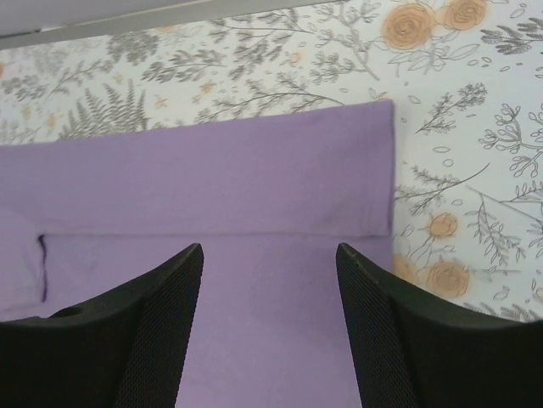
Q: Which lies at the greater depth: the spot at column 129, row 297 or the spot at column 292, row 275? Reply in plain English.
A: From the camera's viewpoint, the farther of the spot at column 129, row 297 and the spot at column 292, row 275 is the spot at column 292, row 275.
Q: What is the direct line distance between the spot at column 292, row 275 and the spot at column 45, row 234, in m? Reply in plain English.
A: The spot at column 292, row 275 and the spot at column 45, row 234 are 0.338 metres apart.
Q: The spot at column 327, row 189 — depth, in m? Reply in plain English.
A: Relative to the camera, the spot at column 327, row 189 sits at a depth of 0.285 metres.
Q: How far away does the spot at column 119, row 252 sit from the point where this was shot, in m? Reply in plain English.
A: From the viewpoint of this photo, the spot at column 119, row 252 is 0.371 metres away.
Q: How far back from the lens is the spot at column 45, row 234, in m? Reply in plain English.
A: In camera coordinates, the spot at column 45, row 234 has a depth of 0.425 metres.
